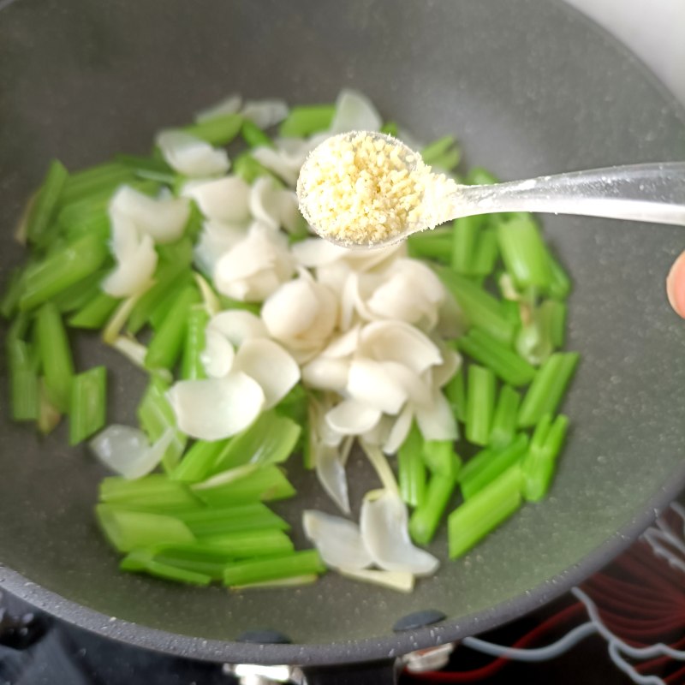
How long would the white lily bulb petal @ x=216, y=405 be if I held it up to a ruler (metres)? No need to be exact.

0.03 m

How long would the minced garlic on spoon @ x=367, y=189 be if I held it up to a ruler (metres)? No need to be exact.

0.05 m

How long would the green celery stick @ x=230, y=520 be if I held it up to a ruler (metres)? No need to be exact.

0.04 m

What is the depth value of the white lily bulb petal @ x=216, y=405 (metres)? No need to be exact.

0.39 m

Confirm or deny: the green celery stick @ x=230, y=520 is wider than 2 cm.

nope

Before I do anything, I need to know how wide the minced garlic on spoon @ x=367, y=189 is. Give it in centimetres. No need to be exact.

3 cm

